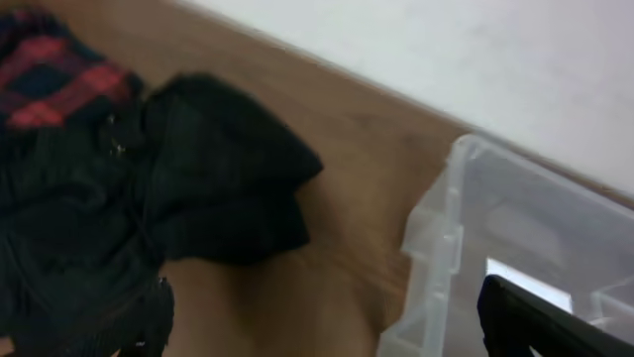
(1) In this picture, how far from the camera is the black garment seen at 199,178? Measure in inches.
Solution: About 12.0 inches
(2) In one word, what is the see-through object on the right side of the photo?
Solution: Bin
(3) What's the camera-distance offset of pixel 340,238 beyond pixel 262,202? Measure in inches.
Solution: About 2.0 inches
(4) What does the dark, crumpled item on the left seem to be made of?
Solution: Fabric
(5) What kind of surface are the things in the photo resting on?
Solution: A brown wooden surface
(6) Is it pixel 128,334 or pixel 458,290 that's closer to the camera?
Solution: Pixel 128,334
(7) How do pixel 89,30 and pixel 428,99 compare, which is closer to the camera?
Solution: Pixel 89,30
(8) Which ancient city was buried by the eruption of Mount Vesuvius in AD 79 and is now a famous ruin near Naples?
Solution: Pompeii
